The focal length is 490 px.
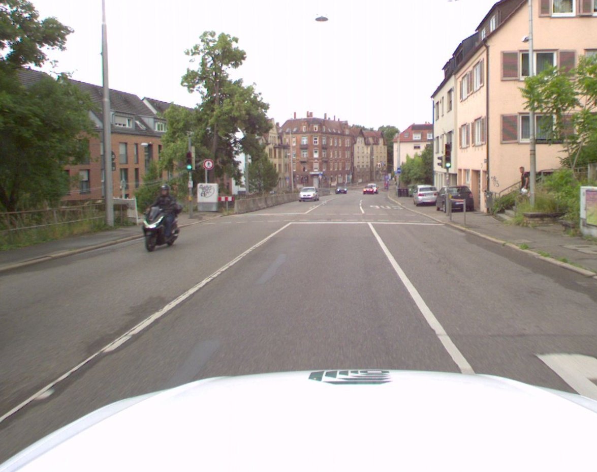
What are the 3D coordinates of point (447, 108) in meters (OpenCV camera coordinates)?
(11.16, -9.37, 35.02)

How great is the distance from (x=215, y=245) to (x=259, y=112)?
79.2 feet

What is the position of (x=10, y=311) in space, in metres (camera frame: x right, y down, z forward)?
(-2.84, 0.71, 5.31)

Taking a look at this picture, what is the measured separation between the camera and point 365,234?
51.7 ft

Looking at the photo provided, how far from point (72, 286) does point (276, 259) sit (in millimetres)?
4006

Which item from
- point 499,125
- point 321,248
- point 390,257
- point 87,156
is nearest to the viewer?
point 390,257

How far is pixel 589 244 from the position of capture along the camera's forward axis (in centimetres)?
1155

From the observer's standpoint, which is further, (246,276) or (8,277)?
(246,276)

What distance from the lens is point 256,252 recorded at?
469 inches

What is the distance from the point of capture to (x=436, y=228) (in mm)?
18378

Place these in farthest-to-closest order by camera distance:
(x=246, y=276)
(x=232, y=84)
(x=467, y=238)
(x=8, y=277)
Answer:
(x=232, y=84) → (x=467, y=238) → (x=246, y=276) → (x=8, y=277)

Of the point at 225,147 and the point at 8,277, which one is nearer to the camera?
the point at 8,277

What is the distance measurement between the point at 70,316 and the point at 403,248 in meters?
7.75

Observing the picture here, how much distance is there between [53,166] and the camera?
1703cm

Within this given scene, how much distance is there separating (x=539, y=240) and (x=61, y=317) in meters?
11.3

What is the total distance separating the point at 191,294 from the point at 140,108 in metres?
61.5

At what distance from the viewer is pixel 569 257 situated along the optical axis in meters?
9.83

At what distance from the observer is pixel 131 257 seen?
11.9 metres

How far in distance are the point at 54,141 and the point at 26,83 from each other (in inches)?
88.5

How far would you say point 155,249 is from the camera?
13168 mm

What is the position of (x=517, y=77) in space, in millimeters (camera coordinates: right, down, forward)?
(10346, -7357, 21745)

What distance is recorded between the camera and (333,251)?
39.0 feet

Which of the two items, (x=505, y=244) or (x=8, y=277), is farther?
(x=505, y=244)
